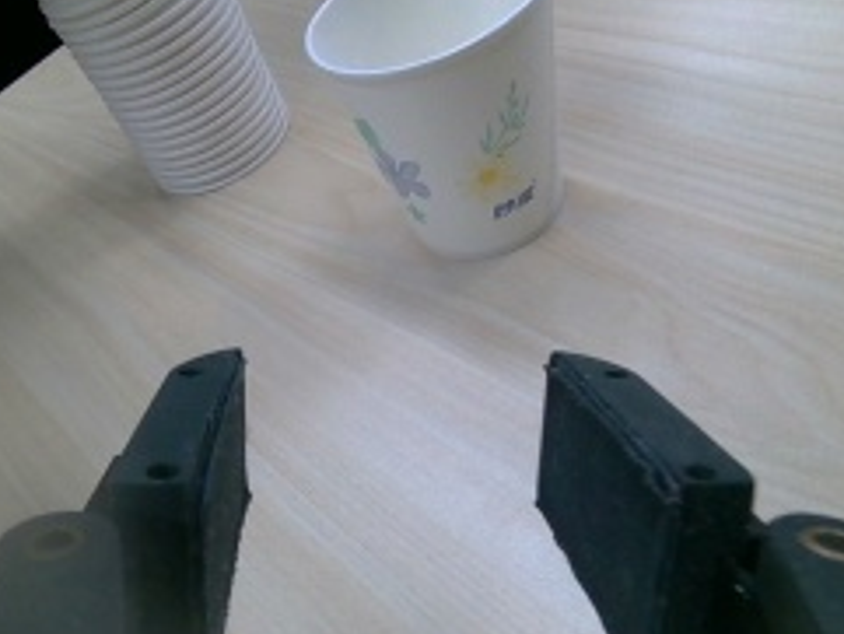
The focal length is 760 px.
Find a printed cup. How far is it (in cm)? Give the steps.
Location: (446, 92)
Edge pixels: (344, 101), (555, 101)
Span in the image = 555 - 344 = 211 px
True span: about 6.0 cm
Distance from the camera = focal length * true span / span in the image = 760 * 6.0 / 211 = 21.6 cm
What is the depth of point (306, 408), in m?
0.243
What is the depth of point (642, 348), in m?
0.210
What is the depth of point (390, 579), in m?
0.196
